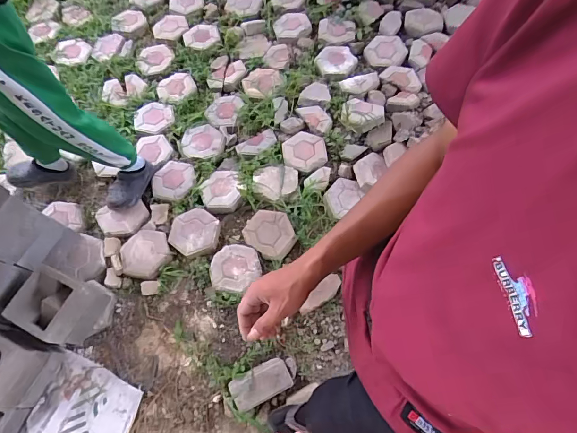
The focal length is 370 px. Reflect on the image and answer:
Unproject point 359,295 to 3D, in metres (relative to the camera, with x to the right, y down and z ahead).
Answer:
(0.101, 0.114, 0.525)

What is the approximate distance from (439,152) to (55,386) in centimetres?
154.8

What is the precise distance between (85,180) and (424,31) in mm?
1961

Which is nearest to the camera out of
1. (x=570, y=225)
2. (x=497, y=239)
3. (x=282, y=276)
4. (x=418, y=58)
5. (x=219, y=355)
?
(x=570, y=225)

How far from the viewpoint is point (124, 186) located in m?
1.562

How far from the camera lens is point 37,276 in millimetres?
1251

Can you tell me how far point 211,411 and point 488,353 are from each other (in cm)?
127.9

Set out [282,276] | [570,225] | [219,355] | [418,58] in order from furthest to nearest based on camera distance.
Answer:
[418,58] > [219,355] > [282,276] > [570,225]

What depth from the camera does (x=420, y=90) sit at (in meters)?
1.848

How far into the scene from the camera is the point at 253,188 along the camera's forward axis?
1.567 m

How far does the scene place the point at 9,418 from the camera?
1280 millimetres

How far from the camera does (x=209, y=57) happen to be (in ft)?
6.400

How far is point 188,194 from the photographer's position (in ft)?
5.321

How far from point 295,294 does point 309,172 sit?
122.1 centimetres

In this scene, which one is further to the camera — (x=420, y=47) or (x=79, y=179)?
(x=420, y=47)

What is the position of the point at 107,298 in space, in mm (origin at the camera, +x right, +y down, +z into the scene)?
(-707, 322, 1430)

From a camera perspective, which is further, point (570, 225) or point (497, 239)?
point (497, 239)

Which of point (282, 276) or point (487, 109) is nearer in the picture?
point (487, 109)

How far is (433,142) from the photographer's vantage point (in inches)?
17.97

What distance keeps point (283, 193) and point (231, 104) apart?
0.559 metres

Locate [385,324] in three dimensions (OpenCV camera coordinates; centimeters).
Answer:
(10.8, 12.1, 41.0)

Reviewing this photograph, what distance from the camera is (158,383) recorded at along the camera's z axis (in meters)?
1.345

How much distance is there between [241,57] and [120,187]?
96.7 centimetres
